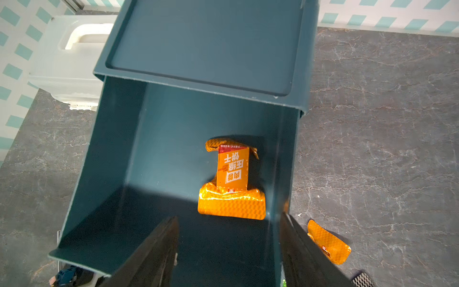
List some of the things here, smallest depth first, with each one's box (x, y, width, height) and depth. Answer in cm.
dark teal storage box: [50, 0, 268, 287]; 14.0 cm
orange foil wrapper: [198, 182, 68, 38]; 16.4 cm
orange biscuit packet: [198, 138, 68, 82]; 16.7 cm
orange foil wrapper: [205, 138, 54, 21]; 18.1 cm
orange biscuit packet: [307, 219, 44, 46]; 26.8 cm
white plastic container: [29, 15, 88, 95]; 28.3 cm

